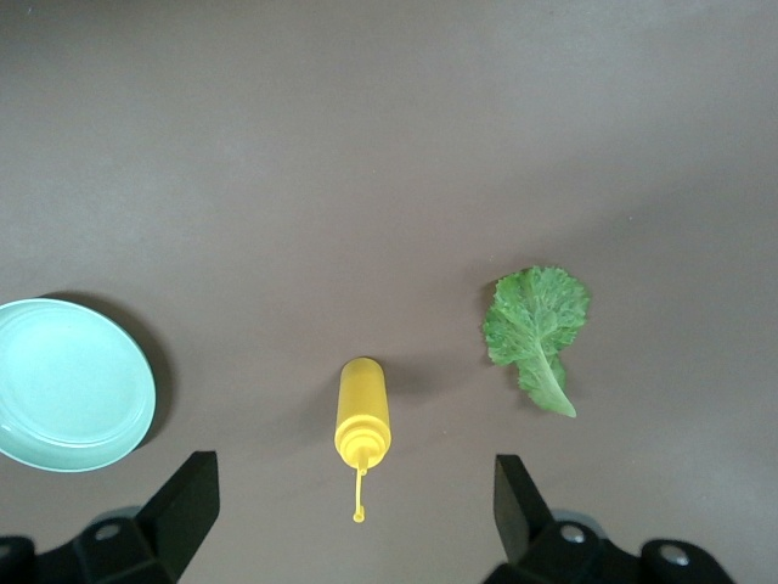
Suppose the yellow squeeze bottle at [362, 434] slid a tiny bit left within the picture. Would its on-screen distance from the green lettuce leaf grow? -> Yes.
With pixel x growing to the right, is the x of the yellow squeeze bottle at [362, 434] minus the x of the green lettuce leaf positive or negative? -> Negative.
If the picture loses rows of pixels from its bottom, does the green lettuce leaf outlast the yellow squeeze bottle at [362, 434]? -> Yes.
